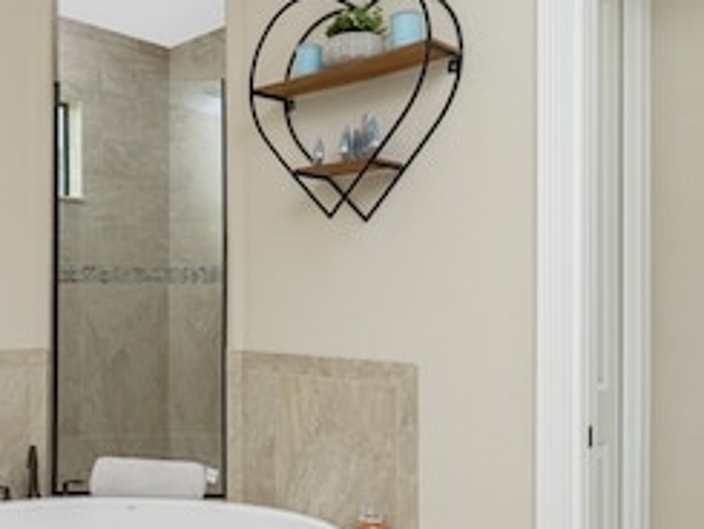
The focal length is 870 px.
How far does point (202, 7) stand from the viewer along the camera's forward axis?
3.18m

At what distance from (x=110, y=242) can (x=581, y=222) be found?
170 cm

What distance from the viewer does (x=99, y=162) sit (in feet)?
10.3

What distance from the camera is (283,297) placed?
2.90 m

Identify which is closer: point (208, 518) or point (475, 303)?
point (475, 303)

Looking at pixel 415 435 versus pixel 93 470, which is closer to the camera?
pixel 415 435

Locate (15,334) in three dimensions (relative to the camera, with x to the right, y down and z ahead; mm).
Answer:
(-1189, 249, 2934)

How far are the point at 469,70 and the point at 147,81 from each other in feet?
4.31

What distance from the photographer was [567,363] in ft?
7.22

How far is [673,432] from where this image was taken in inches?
119

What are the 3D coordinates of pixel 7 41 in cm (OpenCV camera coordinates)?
(-121, -78, 293)

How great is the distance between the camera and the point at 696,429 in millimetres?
2983

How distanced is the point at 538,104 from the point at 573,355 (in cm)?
62

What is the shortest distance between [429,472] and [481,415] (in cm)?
25

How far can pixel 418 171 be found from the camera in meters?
2.54

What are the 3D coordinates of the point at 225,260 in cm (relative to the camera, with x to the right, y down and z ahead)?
(-45, -1, 302)

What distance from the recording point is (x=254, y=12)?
3.03 m

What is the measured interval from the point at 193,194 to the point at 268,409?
82 cm

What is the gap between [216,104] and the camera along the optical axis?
3.09 metres

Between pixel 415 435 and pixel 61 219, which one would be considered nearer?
pixel 415 435

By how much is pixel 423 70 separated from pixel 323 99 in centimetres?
40
